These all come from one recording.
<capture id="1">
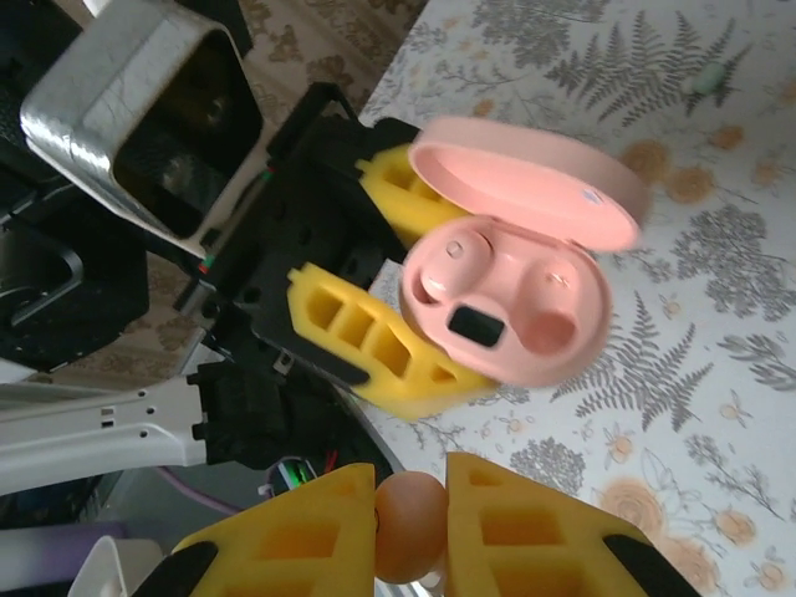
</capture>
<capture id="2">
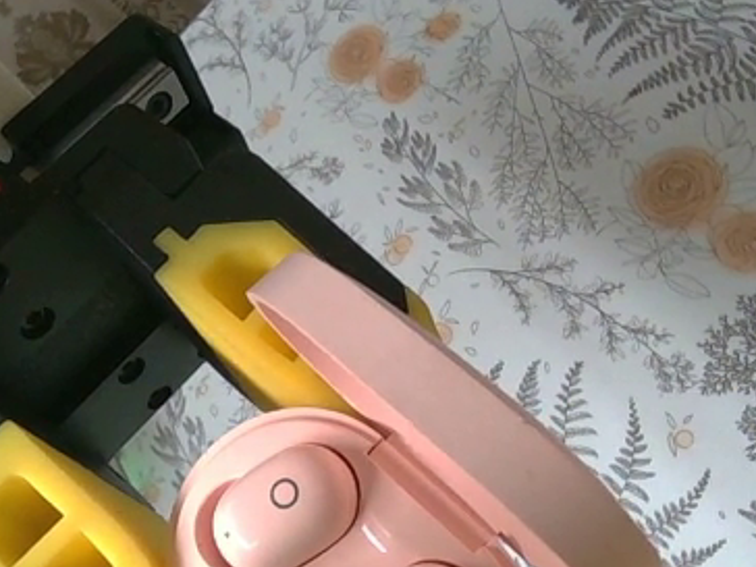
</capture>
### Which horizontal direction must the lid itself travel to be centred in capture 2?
left

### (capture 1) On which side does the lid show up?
right

